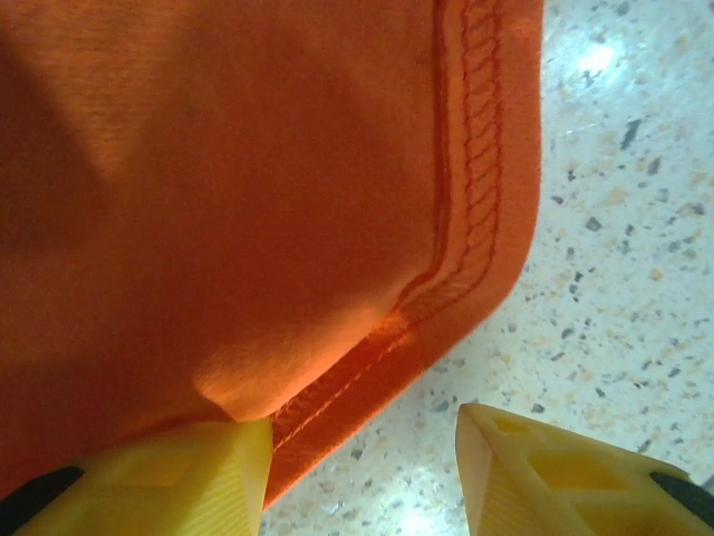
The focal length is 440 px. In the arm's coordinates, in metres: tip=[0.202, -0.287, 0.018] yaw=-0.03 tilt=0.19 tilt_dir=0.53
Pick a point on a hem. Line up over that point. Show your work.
Hem: pixel (469, 223)
Where the gripper would land: (362, 427)
Error right in the picture ≈ 0.020 m
Error up in the picture ≈ 0.044 m
Picture right, in the arm's axes = (cos(yaw), sin(yaw)) = (cos(-0.03), sin(-0.03)) = (1.000, -0.030)
Picture up, in the arm's axes = (-sin(yaw), cos(yaw)) = (0.030, 1.000)
Move = error right × picture right + error up × picture up = 0.020 × (1.000, -0.030) + 0.044 × (0.030, 1.000) = (0.021, 0.043) m
Target = tip + move = (0.202, -0.287) + (0.021, 0.043) = (0.223, -0.244) m
Distance to move = √(0.021² + 0.043²) = 0.048 m
Already lined up (within 0.02 m)? 0.048 ≥ 0.02, so no
